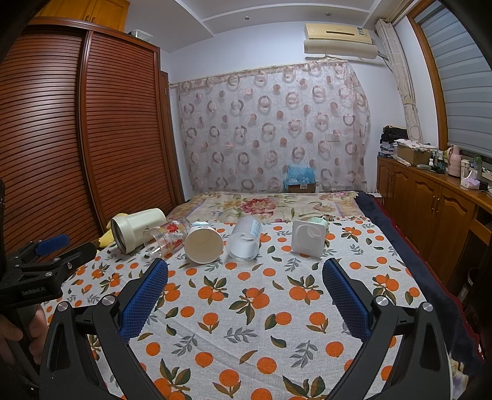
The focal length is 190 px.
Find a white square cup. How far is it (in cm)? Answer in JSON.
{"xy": [308, 237], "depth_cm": 31.9}
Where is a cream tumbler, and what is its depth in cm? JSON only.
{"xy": [136, 228], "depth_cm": 38.3}
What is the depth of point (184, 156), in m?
2.368
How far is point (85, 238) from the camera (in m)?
0.709
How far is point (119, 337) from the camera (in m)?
0.043
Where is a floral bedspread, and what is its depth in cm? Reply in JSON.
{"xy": [261, 206], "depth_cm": 134.3}
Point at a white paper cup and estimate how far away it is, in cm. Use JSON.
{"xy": [203, 243], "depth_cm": 32.9}
